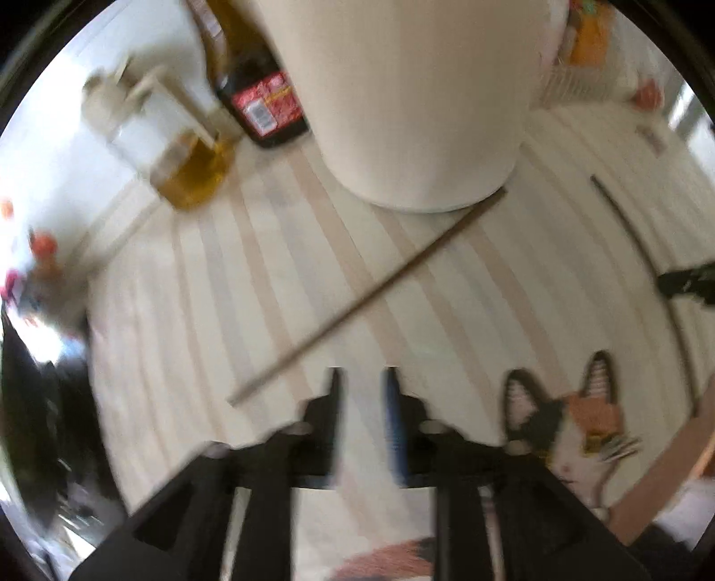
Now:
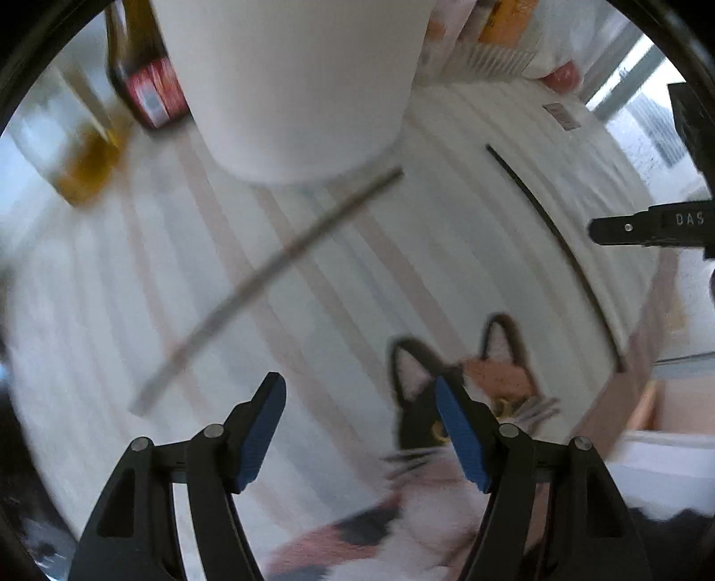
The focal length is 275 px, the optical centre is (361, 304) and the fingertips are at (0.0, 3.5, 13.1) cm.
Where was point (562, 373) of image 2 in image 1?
[647, 414]
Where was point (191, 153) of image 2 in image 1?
[308, 170]
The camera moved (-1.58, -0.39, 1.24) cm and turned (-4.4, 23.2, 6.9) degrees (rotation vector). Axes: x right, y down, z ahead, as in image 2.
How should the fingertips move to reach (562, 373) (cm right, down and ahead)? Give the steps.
Match in image 1: (647, 414)
Lens distortion: too large to triangulate
Depth: about 16.8 cm
Right of the camera: about 15.8 cm
Down from the camera: about 5.4 cm
Offset = (right, down, depth) - fingertips = (15.8, 5.4, 16.8) - (0.0, 3.5, 13.1) = (15.8, 1.9, 3.7) cm
Between the fingers? no
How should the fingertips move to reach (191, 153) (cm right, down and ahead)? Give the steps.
Match in image 1: (308, 170)
Lens distortion: too large to triangulate
Depth: about 16.7 cm
Right of the camera: about -13.8 cm
Down from the camera: about -12.4 cm
Offset = (right, down, depth) - fingertips = (-13.8, -12.4, 16.7) - (0.0, 3.5, 13.1) = (-13.8, -15.9, 3.6) cm
Between the fingers? no
